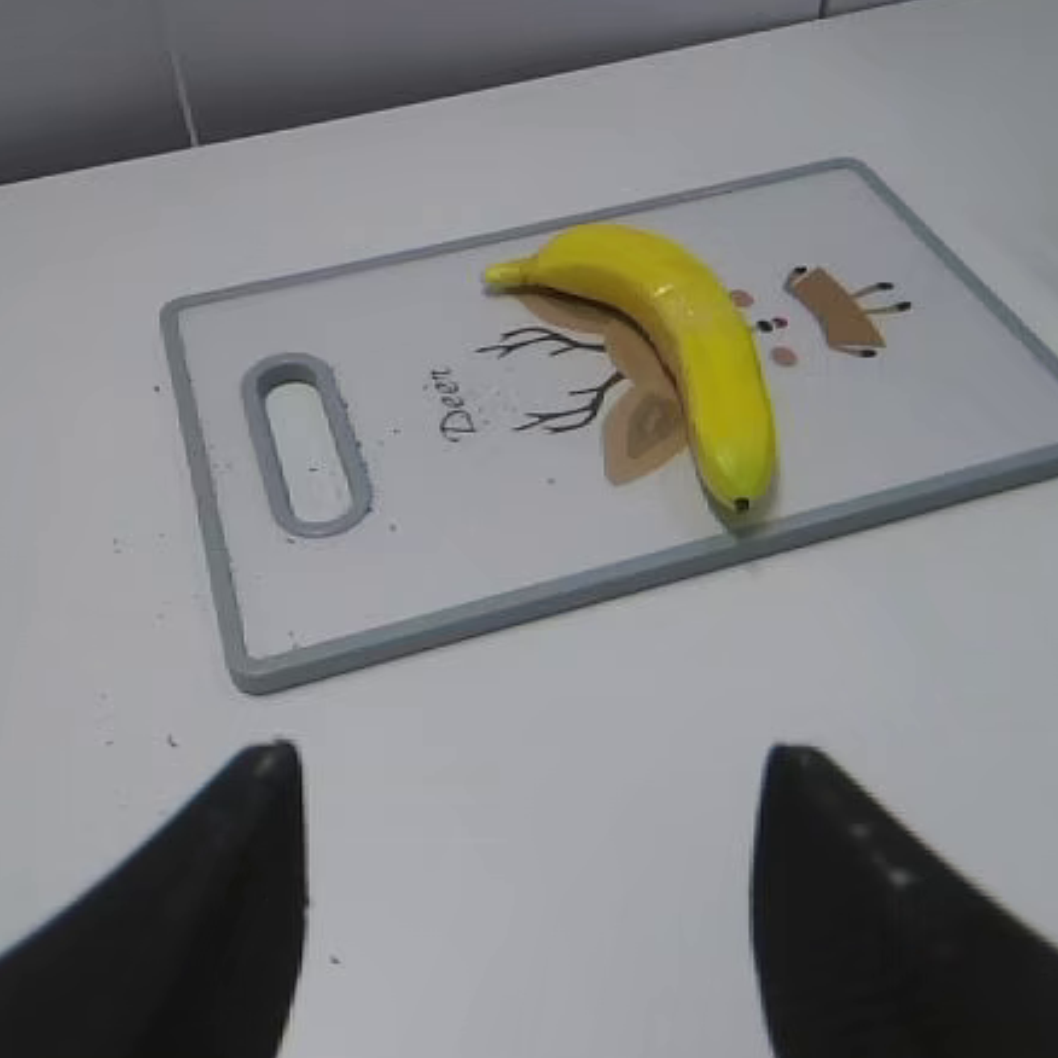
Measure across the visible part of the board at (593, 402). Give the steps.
Physical span ≈ 36.4 cm
Opposite edges: (196, 502), (998, 301)
Apparent span = √((998 − 196)² + (502 − 301)²) = 827 px
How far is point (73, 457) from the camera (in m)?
0.495
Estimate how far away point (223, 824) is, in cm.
9.8
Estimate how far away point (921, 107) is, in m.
0.663
